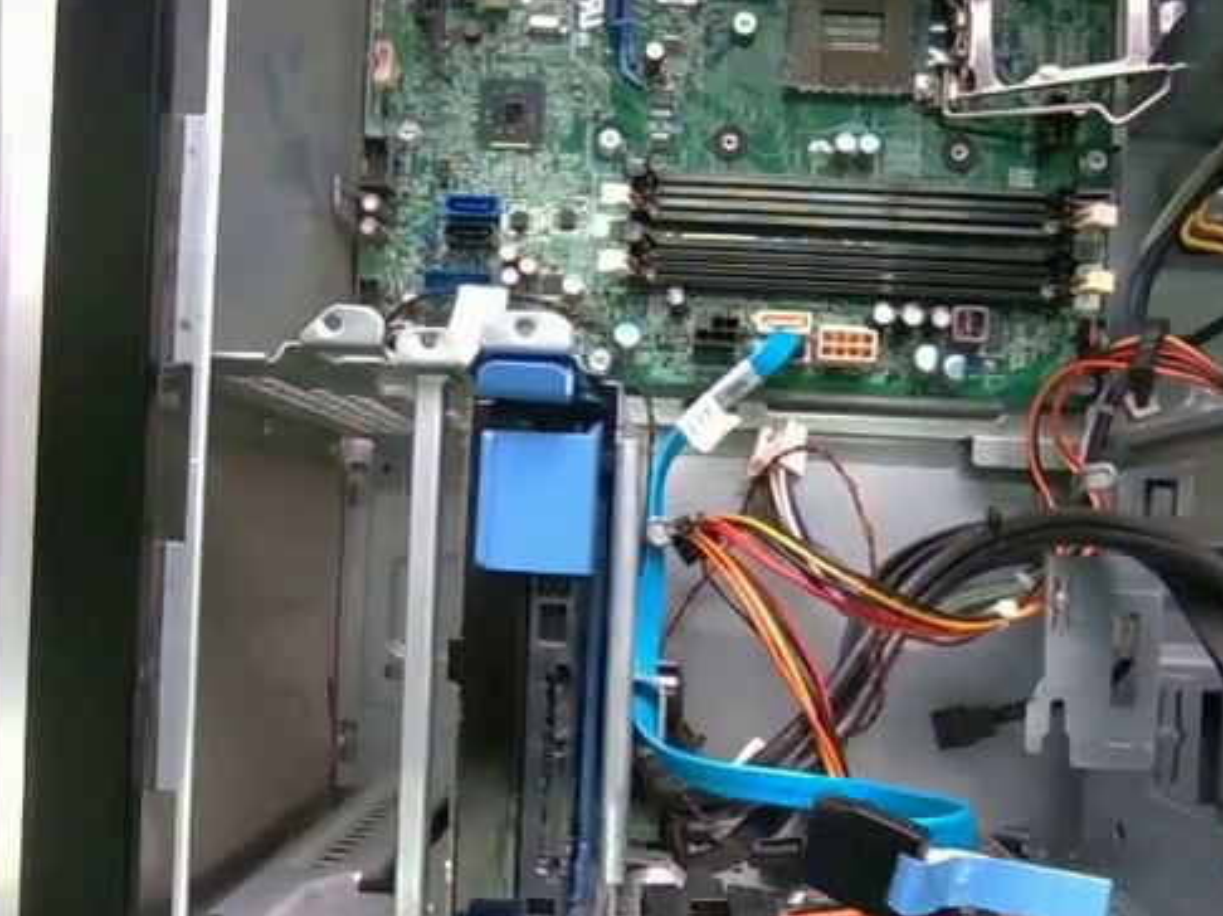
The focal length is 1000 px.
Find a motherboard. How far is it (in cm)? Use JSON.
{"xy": [665, 134], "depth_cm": 32.5}
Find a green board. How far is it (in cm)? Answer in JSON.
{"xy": [542, 44], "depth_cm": 32.5}
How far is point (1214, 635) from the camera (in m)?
0.23
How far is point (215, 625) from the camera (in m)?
0.24
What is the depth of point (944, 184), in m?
0.32
